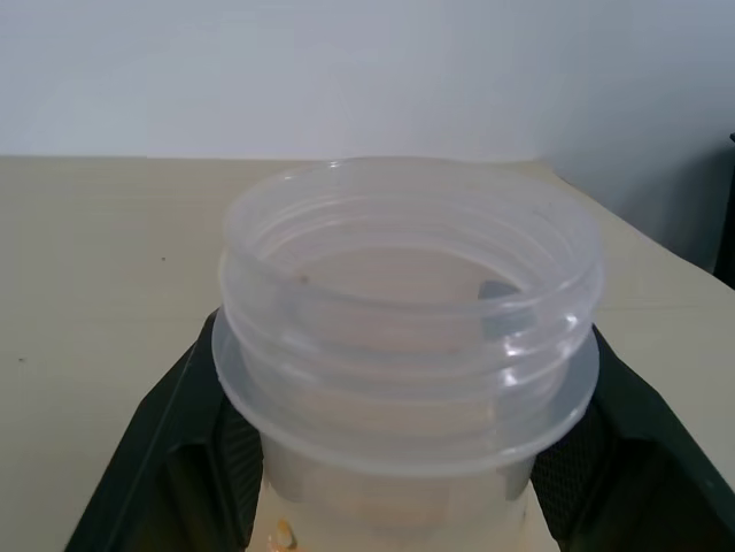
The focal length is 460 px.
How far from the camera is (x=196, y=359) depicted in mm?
68

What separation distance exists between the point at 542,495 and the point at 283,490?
0.138 ft

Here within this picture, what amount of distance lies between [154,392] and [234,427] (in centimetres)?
1.3

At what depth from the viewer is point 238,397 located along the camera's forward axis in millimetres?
64

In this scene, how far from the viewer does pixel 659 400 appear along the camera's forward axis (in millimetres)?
66

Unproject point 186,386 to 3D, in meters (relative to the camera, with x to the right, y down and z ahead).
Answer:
(-0.025, 0.016, 0.065)

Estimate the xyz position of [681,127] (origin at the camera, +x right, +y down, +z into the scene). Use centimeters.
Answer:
(55.8, -26.0, 78.1)

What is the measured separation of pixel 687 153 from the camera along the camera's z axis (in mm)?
797

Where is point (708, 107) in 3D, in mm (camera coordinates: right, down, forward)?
(597, -291, 772)

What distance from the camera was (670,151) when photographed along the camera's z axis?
793 mm

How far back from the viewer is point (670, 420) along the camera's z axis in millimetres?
63

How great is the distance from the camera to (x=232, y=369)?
2.57 inches

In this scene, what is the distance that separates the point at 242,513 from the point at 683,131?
96.6cm

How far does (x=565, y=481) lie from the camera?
0.069 meters

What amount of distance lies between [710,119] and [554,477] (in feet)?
3.159

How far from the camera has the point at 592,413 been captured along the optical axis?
6.5cm
